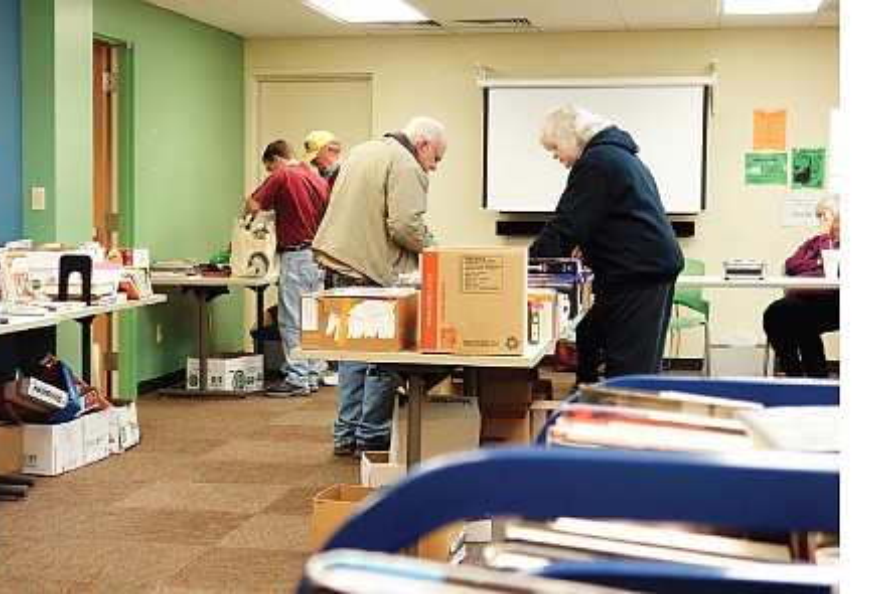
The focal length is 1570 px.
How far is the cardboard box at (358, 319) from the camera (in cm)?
487.5
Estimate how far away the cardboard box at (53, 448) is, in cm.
653.9
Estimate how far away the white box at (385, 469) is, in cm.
550.8
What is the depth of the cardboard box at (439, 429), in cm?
539.1
